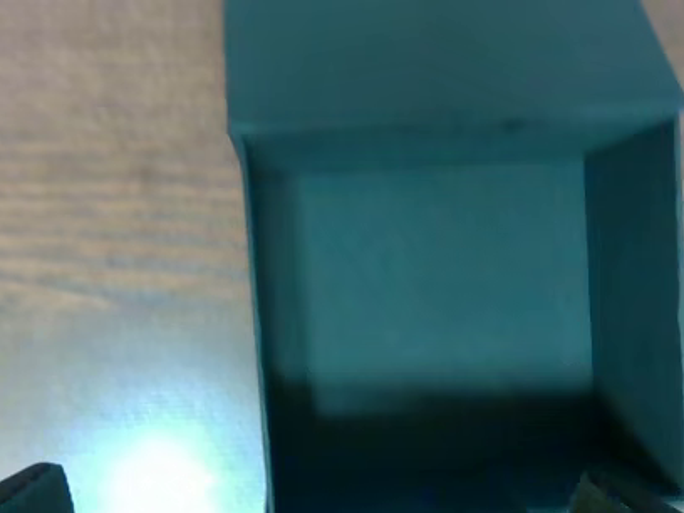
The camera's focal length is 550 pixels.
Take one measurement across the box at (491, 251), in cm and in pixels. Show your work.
Physical size ≈ 20.9 cm
Edges: (253, 273), (682, 234)
Size in pixels = √((682 − 253)² + (273 − 234)²) = 431 px
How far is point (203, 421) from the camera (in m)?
0.311
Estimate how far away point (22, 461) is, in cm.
30.6
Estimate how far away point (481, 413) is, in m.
0.319
